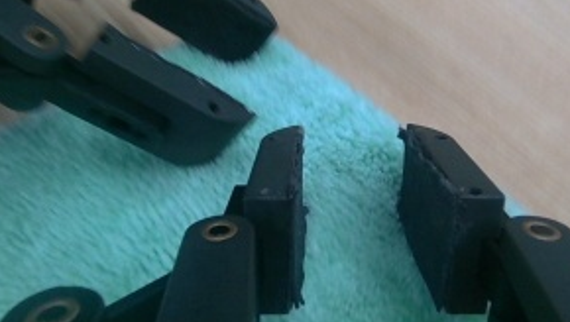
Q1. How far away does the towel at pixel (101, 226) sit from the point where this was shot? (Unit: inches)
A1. 4.2

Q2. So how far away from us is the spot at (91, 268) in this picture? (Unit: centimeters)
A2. 10.1

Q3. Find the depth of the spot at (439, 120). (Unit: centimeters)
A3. 13.1

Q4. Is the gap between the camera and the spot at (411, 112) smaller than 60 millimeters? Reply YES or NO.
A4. NO

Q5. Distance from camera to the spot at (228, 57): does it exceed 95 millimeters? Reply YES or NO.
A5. YES

